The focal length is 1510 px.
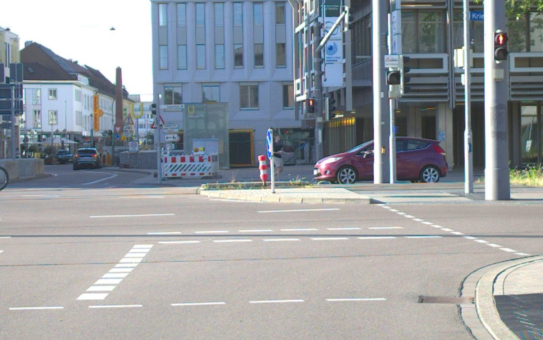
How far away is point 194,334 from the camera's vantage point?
11.3 m

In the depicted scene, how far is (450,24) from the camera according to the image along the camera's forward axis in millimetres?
66827

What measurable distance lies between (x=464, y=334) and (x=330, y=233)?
35.2ft

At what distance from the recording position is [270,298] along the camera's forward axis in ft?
44.8

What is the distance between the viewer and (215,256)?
725 inches

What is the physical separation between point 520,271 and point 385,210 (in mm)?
10540

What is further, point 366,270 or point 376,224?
point 376,224

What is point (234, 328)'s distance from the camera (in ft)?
38.4

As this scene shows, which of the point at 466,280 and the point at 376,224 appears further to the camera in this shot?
the point at 376,224

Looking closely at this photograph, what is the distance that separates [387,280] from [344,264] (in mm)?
2005

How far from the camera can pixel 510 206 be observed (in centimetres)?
2743

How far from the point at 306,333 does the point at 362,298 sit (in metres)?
2.48

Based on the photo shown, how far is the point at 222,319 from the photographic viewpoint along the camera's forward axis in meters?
12.3

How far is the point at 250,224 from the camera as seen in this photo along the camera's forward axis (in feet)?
78.9

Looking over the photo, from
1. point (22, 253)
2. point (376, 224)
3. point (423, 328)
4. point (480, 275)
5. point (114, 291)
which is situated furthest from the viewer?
point (376, 224)

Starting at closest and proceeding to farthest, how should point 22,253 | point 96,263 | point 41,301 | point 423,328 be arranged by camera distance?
point 423,328 < point 41,301 < point 96,263 < point 22,253

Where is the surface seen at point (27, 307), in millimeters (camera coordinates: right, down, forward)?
(-2093, 1170, 13070)

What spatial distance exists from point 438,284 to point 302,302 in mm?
1911

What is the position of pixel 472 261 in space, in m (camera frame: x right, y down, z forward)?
(2.33, 1.06, 17.55)

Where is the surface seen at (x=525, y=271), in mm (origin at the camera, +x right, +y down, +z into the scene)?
(2729, 1080, 16213)

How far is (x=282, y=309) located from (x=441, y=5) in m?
53.6

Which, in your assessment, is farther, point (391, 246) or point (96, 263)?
point (391, 246)

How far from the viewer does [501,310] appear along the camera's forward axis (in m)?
13.0
